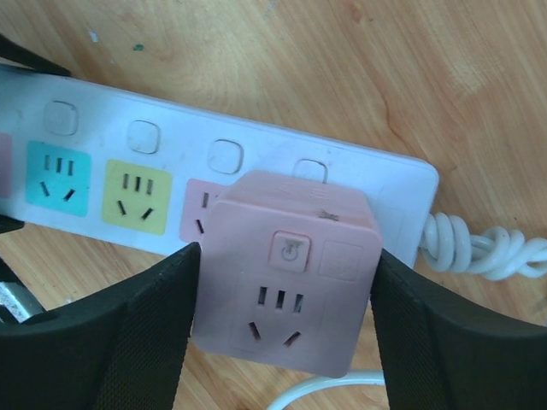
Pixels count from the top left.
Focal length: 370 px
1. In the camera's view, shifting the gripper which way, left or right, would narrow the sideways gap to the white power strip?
left
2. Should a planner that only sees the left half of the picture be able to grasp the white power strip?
yes
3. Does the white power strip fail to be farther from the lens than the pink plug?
no
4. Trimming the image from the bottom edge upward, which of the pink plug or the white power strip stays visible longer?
the white power strip
